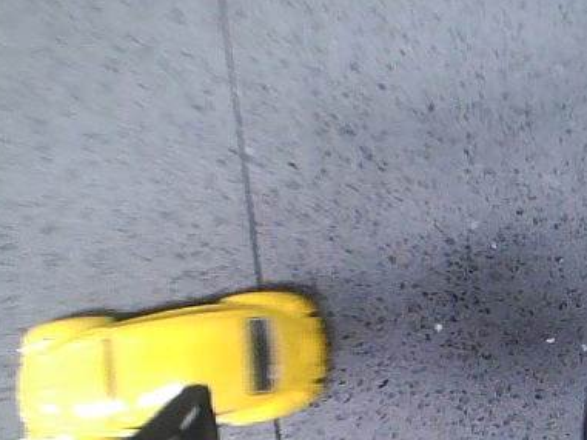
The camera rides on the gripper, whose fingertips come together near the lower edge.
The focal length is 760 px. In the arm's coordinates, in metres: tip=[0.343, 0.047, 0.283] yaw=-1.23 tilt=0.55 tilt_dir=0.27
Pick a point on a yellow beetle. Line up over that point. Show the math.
Yellow beetle: at (97, 374)
Where the gripper would land: (394, 397)
Error right in the image ≈ -0.101 m
Error up in the image ≈ 0.010 m
Image right, in the arm's axes = (cos(yaw), sin(yaw)) = (cos(-1.23), sin(-1.23)) = (0.334, -0.942)
Image up, in the arm's axes = (-sin(yaw), cos(yaw)) = (0.942, 0.334)
Move = error right × image right + error up × image up = -0.101 × (0.334, -0.942) + 0.010 × (0.942, 0.334) = (-0.024, 0.098) m
New position = tip + move = (0.343, 0.047) + (-0.024, 0.098) = (0.319, 0.145) m
Distance to move = √((-0.024)² + 0.098²) = 0.101 m
Already lined up (within 0.02 m)? 0.101 ≥ 0.02, so no
